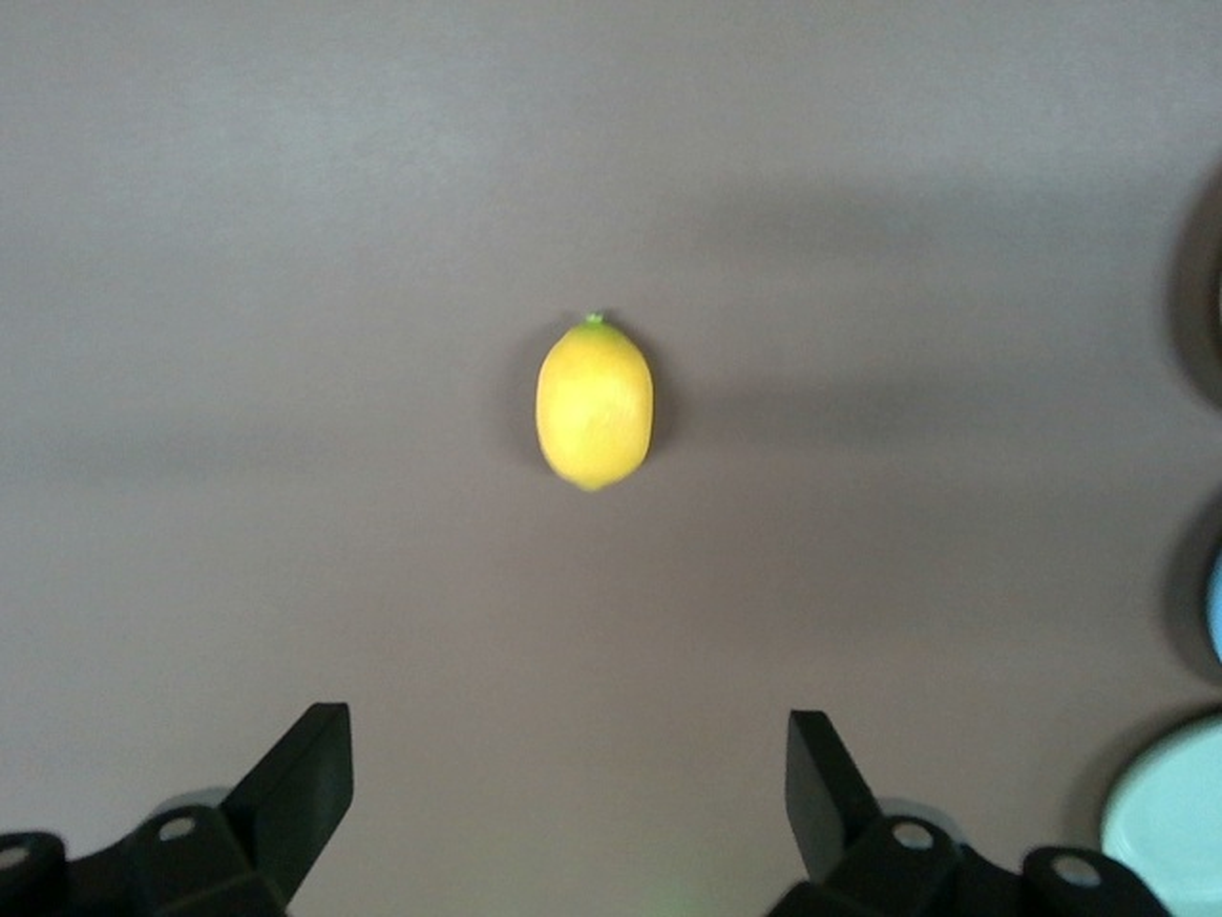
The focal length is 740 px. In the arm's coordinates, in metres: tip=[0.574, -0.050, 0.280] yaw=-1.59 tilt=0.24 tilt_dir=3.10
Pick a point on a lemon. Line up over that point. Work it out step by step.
Lemon: at (594, 404)
Spot straight below the gripper: (598, 441)
Offset right in the image ≈ 0.000 m
Offset up in the image ≈ 0.020 m
Image right, in the arm's axes = (cos(yaw), sin(yaw)) = (cos(-1.59), sin(-1.59)) = (-0.019, -1.000)
Image up, in the arm's axes = (-sin(yaw), cos(yaw)) = (1.000, -0.019)
Move = offset right × image right + offset up × image up = 0.000 × (-0.019, -1.000) + 0.020 × (1.000, -0.019) = (0.020, 0.000) m
New position = tip + move = (0.574, -0.050) + (0.020, 0.000) = (0.594, -0.050) m
Distance to move = √(0.020² + 0.000²) = 0.02000 m
Lined up before moving (within 0.02 m)? 0.02000 ≥ 0.02, so no
